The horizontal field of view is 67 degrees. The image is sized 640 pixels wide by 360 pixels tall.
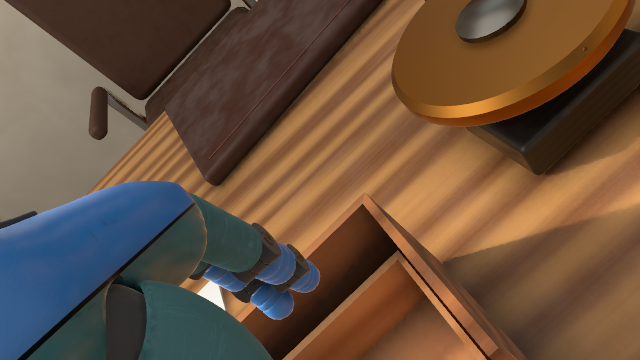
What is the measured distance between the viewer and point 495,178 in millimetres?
403

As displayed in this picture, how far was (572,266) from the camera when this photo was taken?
1.064ft

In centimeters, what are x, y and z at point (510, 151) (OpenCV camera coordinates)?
(14.9, -2.2, 37.7)

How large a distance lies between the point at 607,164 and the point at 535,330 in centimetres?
13.2

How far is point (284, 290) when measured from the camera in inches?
7.61

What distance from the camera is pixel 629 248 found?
0.31 m

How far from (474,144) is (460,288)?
0.16 meters

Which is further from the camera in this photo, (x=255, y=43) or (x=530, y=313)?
(x=255, y=43)

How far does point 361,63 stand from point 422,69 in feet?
0.86

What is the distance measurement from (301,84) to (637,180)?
0.45 metres

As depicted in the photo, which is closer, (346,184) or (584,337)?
(584,337)

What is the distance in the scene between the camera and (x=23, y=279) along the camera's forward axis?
0.07 meters

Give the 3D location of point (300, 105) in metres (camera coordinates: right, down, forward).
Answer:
(-0.028, -0.105, 0.679)

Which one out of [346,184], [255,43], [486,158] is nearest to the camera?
[486,158]

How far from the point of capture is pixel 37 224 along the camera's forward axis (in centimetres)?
8.4

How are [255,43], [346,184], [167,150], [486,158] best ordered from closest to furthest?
1. [486,158]
2. [346,184]
3. [255,43]
4. [167,150]

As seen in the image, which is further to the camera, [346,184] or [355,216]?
[346,184]

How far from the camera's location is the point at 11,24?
7.776 feet

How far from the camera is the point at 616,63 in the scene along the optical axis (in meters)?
0.34

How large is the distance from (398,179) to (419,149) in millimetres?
37

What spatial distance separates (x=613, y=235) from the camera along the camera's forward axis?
0.32 meters

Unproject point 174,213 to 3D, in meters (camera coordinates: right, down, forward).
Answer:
(-0.035, 0.008, 0.115)

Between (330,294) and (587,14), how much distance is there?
255 millimetres
